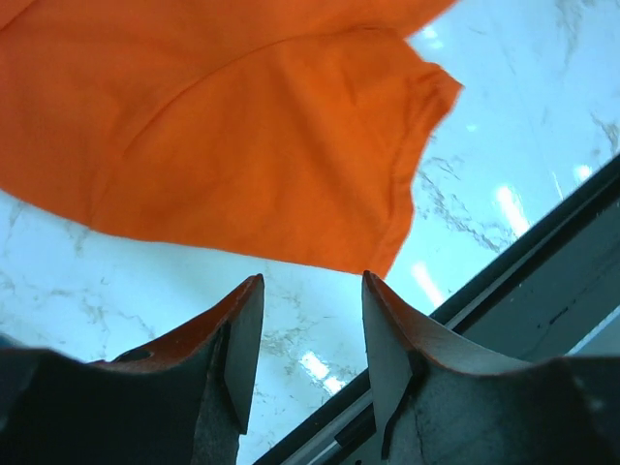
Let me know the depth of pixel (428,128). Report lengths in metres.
About 0.257 metres.
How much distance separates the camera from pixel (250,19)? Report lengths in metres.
0.210 metres, roughly.
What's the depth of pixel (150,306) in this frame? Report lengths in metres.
Maybe 0.239 metres.
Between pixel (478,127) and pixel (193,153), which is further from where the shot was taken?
Farther: pixel (478,127)
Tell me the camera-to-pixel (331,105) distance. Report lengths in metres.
Its depth is about 0.235 metres.
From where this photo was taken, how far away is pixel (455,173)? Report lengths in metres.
0.285 metres, roughly.
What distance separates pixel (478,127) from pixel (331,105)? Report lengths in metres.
I get 0.119 metres.
